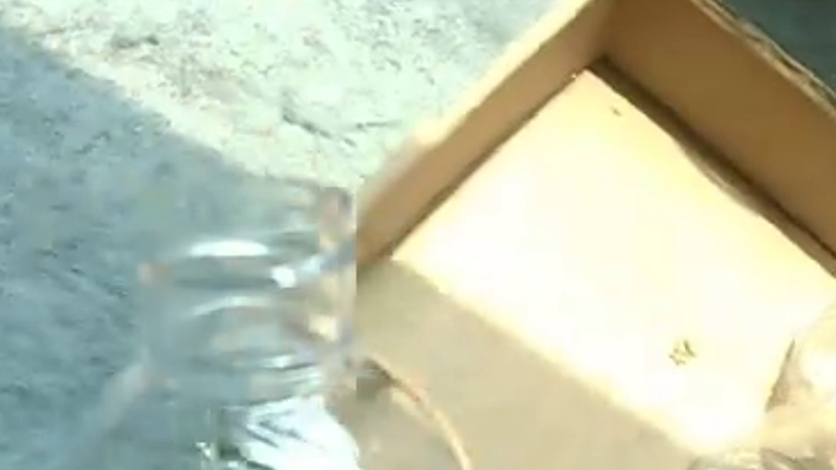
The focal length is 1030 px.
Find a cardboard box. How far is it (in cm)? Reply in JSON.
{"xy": [599, 249], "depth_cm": 29.3}
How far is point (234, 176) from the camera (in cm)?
29.4
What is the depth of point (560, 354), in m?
0.283
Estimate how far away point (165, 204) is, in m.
0.289
